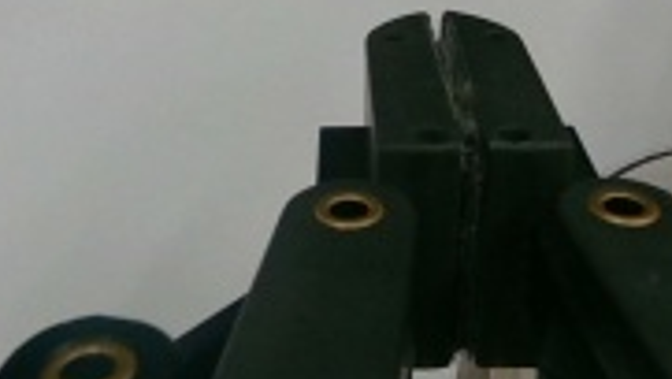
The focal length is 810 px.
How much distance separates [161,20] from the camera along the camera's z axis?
27.4 centimetres

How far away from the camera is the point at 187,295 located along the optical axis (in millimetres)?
212

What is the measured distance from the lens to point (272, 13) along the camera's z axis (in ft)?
0.94

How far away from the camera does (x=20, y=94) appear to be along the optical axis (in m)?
0.24

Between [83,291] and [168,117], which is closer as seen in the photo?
[83,291]

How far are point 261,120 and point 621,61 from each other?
145mm

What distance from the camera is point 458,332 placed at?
0.302 ft

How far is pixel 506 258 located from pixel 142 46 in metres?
0.20

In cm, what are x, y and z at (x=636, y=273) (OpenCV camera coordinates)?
(2.5, 0.7, 6.7)

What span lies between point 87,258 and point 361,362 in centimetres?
16.7

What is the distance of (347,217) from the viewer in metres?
0.08

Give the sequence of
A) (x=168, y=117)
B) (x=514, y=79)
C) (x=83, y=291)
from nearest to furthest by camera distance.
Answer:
(x=514, y=79) → (x=83, y=291) → (x=168, y=117)

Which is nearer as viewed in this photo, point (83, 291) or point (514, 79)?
point (514, 79)

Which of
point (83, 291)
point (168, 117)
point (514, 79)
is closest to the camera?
point (514, 79)

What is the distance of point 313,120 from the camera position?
256 millimetres

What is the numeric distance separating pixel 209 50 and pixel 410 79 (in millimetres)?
181

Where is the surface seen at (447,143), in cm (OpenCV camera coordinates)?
(1.2, -0.5, 8.4)

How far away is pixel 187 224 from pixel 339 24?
0.10 metres

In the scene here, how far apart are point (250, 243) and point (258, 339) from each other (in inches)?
6.43

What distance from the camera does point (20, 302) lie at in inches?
8.00

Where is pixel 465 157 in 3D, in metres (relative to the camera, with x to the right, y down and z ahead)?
(0.014, -0.004, 0.087)

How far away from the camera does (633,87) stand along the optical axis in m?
0.29
